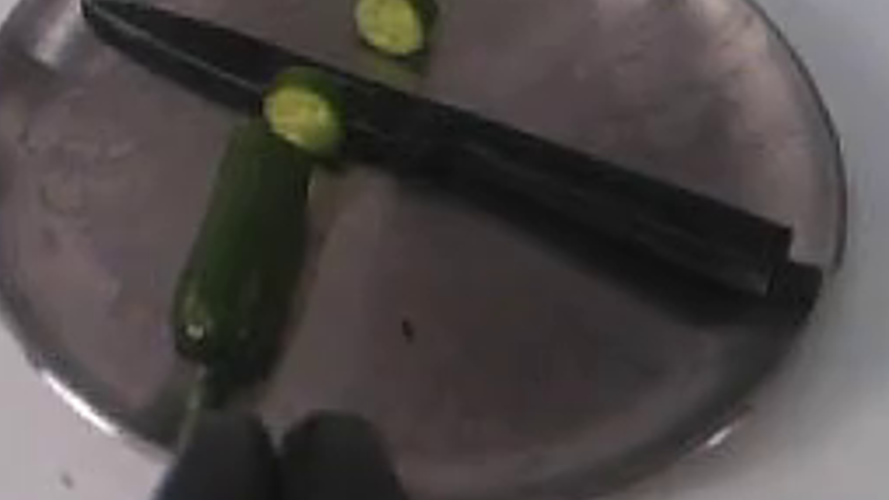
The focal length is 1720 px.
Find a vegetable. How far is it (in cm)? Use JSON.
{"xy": [246, 256], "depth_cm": 46.4}
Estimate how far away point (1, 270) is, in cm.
48.0
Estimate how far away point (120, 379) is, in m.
0.454
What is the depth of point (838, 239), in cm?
47.8
